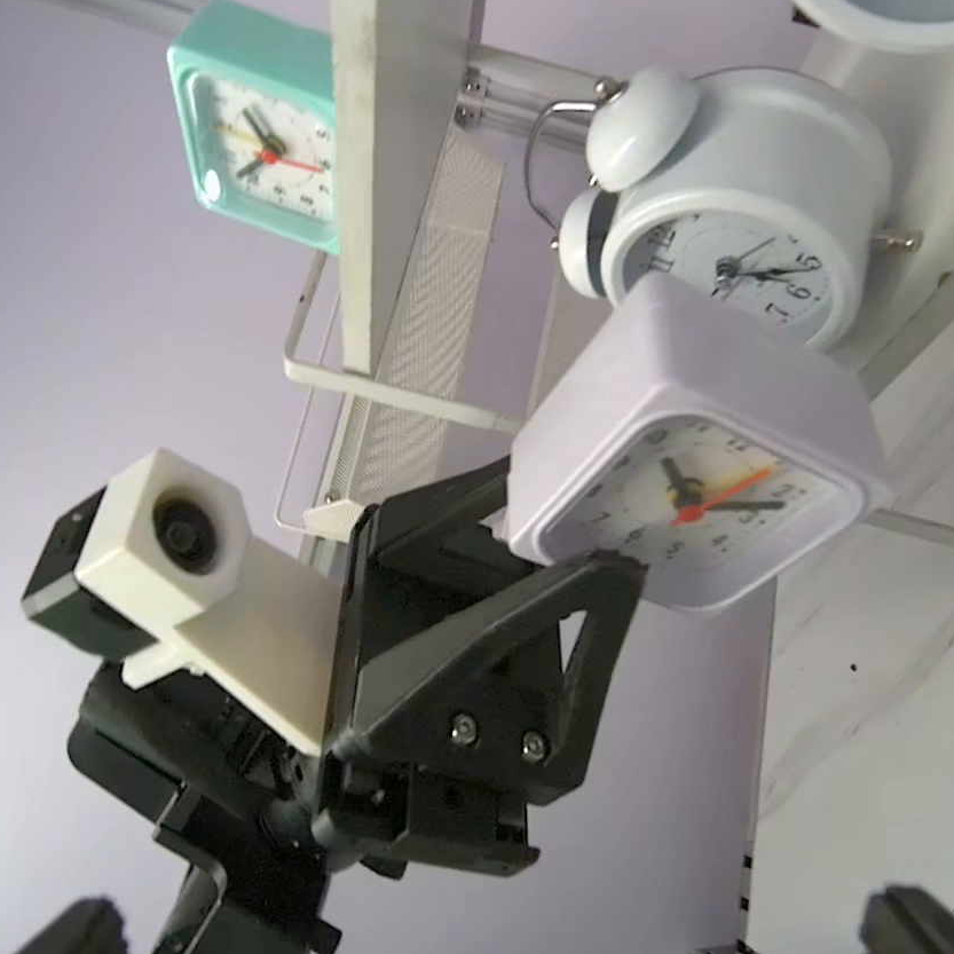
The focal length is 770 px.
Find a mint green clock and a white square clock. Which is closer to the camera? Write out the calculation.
Mint green clock: at (253, 64), depth: about 23.5 cm
White square clock: at (696, 456), depth: about 15.3 cm
Depths: 15.3 < 23.5
Closer: white square clock
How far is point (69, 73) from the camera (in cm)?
81.2
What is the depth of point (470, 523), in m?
0.213
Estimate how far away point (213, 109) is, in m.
0.252
